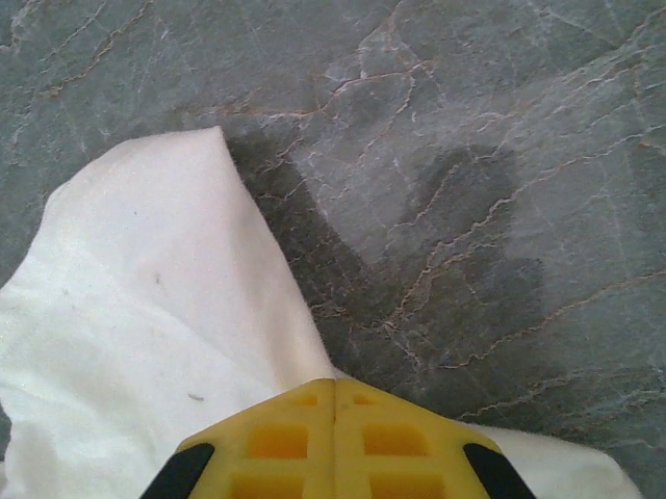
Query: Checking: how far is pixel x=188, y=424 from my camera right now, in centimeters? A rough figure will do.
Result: 15 cm
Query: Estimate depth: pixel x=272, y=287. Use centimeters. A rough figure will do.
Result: 13 cm
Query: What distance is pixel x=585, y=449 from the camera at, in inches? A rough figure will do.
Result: 5 in
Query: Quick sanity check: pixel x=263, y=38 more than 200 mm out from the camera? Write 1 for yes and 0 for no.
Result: 0
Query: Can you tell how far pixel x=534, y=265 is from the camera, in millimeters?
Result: 117 mm
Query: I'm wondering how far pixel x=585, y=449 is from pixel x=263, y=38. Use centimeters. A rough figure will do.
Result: 16 cm
